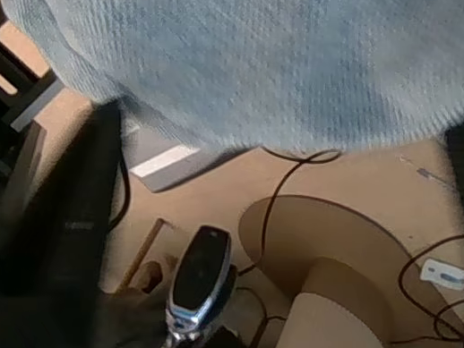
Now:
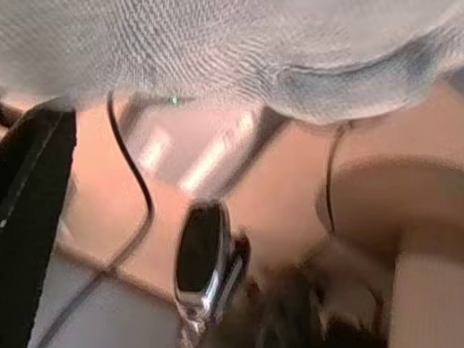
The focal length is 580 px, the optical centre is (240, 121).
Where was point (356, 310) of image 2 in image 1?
[241, 326]
